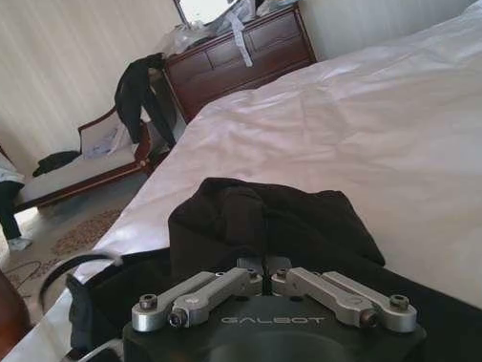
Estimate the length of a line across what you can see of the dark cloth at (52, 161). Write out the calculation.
True span ~ 45.8 cm
Edge pixels: (36, 168), (78, 152)
Span in pixels = sqrt((78 - 36)**2 + (168 - 152)**2) = 45 px
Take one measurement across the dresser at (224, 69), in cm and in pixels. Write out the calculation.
True span ~ 115.0 cm
Edge pixels: (173, 92), (306, 33)
Span in pixels = sqrt((306 - 173)**2 + (92 - 33)**2) = 145 px
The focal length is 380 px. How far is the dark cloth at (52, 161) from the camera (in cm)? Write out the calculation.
Depth = focal length * true span / span in pixels = 380 * 45.8 / 45 = 386.8 cm
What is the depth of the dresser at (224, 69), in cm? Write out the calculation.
Depth = focal length * true span / span in pixels = 380 * 115.0 / 145 = 301.4 cm
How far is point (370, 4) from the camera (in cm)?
310.8
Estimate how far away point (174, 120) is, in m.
3.203
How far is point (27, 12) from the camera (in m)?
3.405
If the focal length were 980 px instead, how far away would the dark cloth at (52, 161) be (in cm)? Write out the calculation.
Depth = focal length * true span / span in pixels = 980 * 45.8 / 45 = 997.4 cm
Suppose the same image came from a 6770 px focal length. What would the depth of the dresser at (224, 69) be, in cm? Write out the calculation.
Depth = focal length * true span / span in pixels = 6770 * 115.0 / 145 = 5369.3 cm
